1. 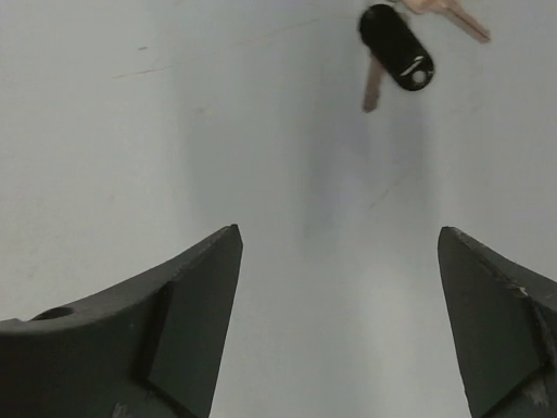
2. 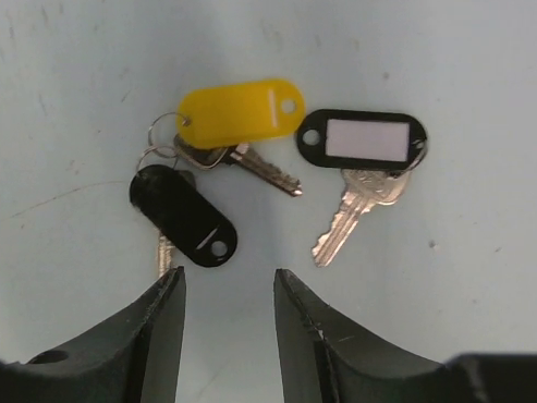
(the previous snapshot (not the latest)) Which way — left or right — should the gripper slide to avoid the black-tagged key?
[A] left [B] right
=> A
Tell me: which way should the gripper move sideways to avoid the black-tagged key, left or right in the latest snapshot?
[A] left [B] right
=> B
